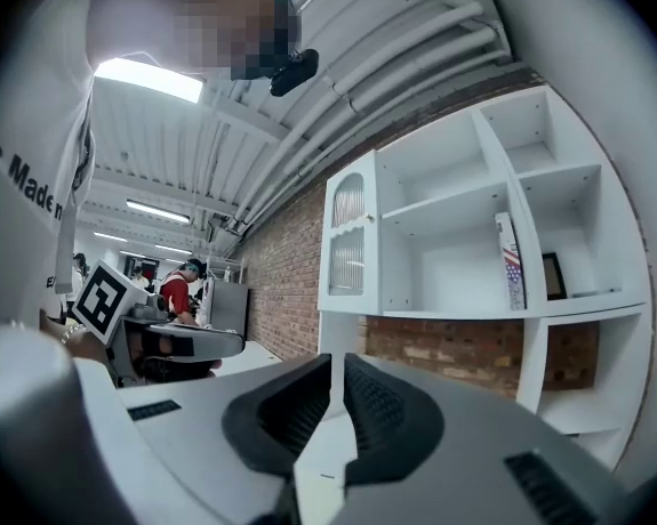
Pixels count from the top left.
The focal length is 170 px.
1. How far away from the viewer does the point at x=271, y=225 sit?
approximately 234.1 cm
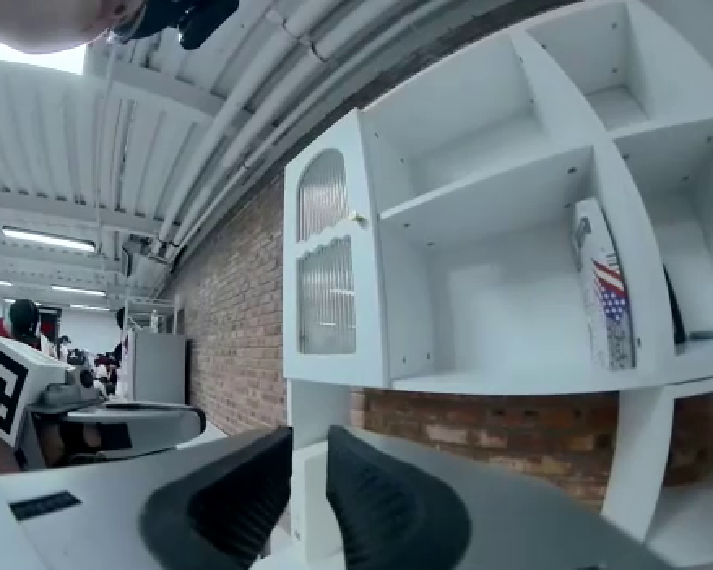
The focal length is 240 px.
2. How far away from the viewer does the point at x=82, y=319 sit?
approximately 279.8 cm
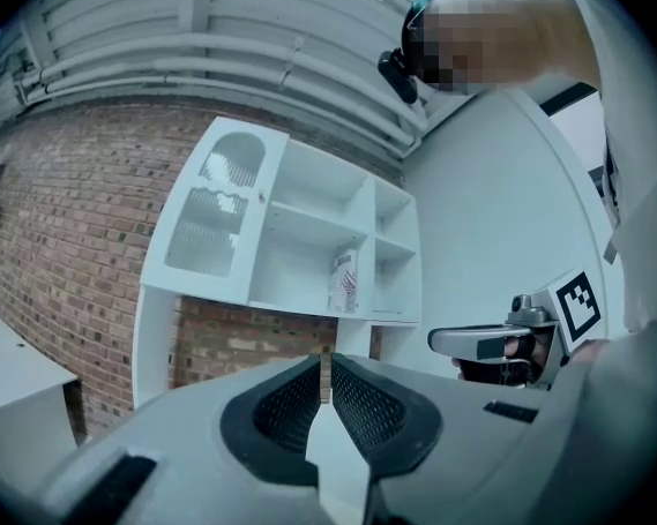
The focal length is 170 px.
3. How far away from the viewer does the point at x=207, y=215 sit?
approximately 42.4 cm
